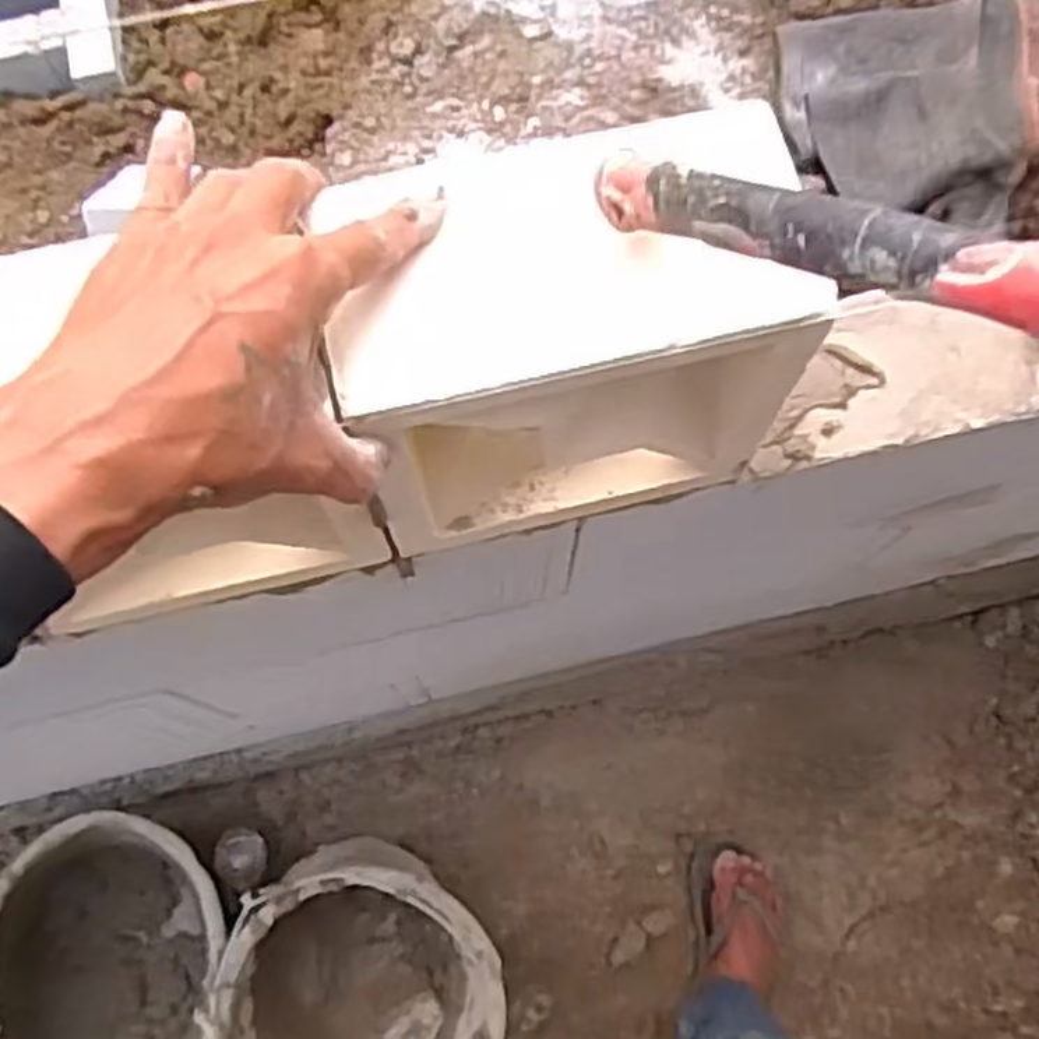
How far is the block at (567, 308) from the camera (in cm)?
48.9
